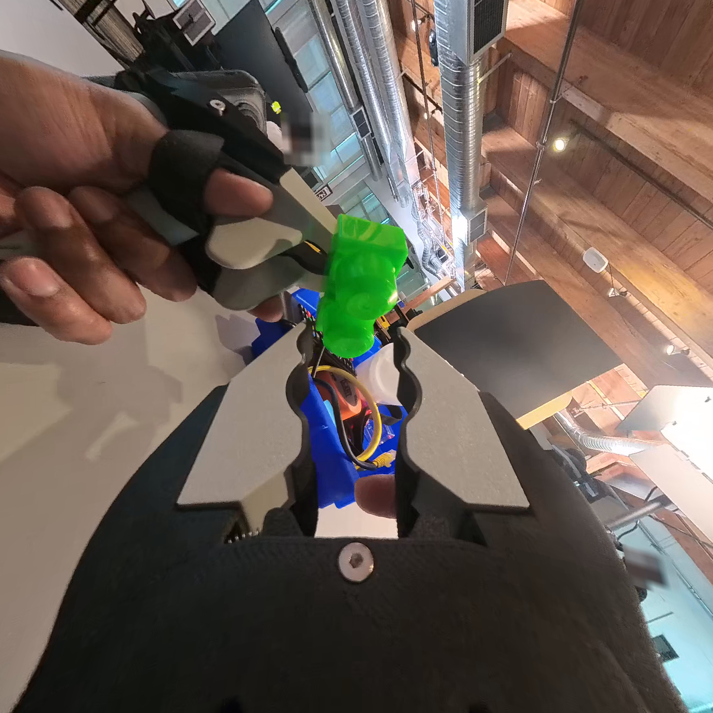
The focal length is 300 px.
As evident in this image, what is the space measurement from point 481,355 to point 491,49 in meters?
3.796

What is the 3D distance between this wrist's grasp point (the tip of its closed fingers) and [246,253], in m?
0.059

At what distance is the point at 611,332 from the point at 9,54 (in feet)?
16.952

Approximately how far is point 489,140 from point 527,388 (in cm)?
439.8

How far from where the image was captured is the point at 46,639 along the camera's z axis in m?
0.097

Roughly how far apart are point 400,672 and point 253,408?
0.063m

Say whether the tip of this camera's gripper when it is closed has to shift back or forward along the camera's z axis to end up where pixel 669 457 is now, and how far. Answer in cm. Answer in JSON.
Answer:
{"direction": "forward", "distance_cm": 42.9}

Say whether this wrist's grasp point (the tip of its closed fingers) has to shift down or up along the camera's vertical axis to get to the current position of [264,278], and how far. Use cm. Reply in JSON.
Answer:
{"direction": "up", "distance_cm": 2.7}

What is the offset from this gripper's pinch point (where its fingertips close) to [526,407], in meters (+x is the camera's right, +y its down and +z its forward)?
(0.350, 0.120, 0.462)

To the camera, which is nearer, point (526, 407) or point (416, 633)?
point (416, 633)

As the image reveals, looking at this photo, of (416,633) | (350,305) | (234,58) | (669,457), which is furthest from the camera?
(234,58)

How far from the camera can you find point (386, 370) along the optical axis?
1.089ft

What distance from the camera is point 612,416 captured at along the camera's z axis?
4895 millimetres

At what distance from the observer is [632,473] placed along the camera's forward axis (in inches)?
182.96

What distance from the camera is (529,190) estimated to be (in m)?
3.063

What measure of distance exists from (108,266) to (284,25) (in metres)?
7.355

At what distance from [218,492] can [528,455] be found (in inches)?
2.88

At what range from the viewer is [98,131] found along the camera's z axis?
116mm

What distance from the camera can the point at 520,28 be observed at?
2.507 m

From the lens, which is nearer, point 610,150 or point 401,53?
point 610,150

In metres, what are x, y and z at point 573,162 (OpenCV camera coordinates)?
(2.309, -2.060, 3.182)

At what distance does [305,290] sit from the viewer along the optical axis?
0.317 m

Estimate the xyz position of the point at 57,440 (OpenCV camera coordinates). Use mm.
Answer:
(-131, 37, 130)

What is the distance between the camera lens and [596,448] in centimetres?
488.2

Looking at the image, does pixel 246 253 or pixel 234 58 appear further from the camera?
pixel 234 58

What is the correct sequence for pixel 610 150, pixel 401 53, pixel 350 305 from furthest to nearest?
pixel 401 53, pixel 610 150, pixel 350 305

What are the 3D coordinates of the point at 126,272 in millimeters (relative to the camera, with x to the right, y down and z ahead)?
(-103, -38, 134)
